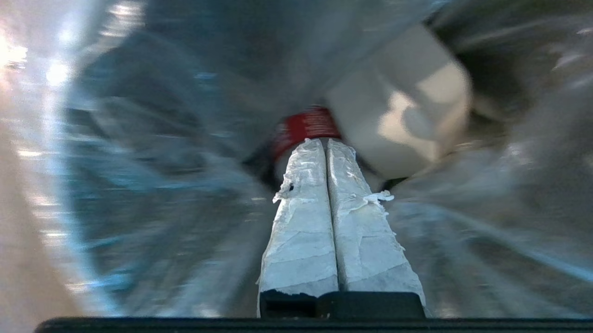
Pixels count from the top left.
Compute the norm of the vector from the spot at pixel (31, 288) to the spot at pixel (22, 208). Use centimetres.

18.0

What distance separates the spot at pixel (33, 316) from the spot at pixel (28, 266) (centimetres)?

11.9

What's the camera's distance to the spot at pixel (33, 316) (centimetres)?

58.9

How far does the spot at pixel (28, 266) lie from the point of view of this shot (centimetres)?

55.3

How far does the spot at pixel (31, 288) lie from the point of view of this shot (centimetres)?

57.3

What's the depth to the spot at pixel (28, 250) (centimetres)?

54.1

